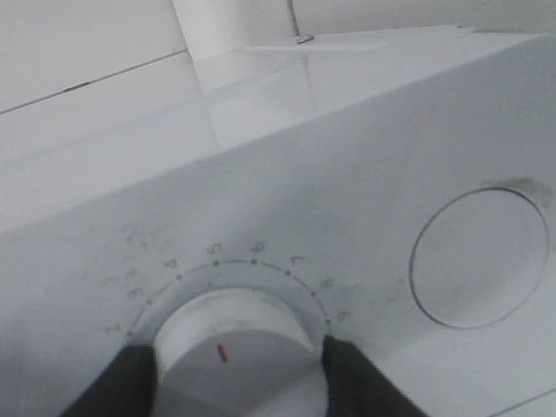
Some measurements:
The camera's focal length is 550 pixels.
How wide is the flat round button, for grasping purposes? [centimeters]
3.6
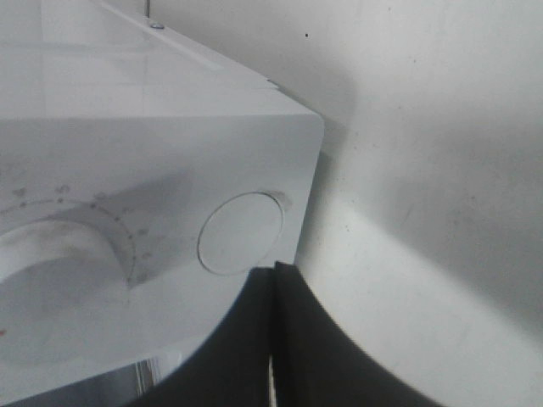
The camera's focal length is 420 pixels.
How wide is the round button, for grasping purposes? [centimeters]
3.4
